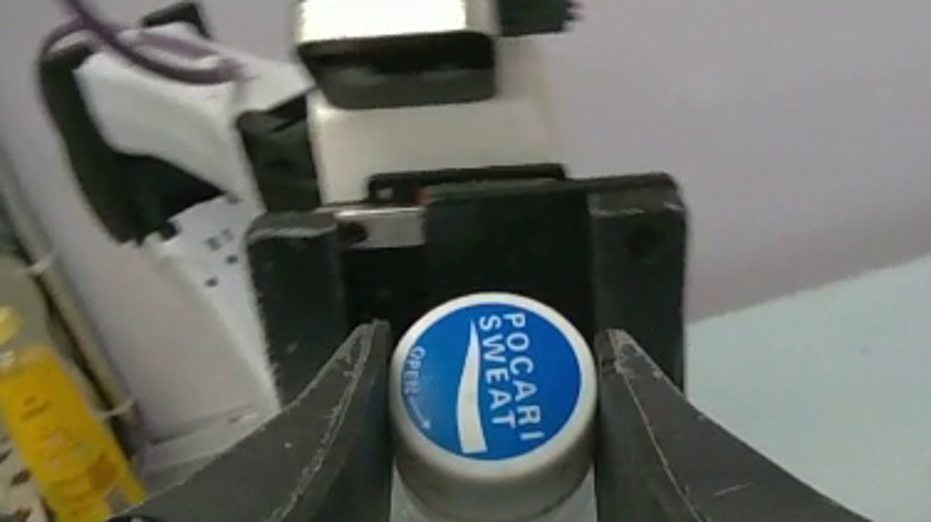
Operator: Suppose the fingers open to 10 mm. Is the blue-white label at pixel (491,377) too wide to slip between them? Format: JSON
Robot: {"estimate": true}
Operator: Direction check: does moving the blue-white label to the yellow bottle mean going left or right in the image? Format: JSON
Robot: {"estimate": "left"}
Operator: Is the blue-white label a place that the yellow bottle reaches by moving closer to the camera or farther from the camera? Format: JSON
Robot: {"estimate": "closer"}
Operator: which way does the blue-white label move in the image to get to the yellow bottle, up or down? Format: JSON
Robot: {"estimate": "down"}
